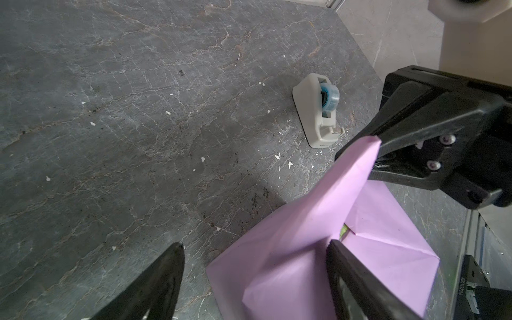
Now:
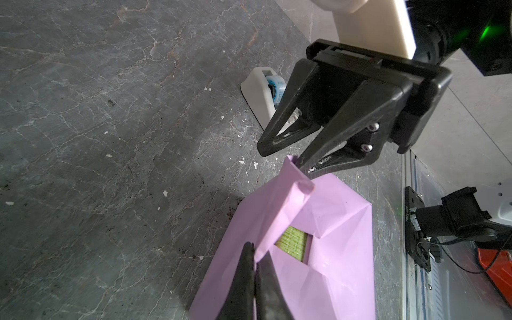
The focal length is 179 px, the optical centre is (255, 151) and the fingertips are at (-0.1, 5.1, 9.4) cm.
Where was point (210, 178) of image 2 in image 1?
[244, 160]
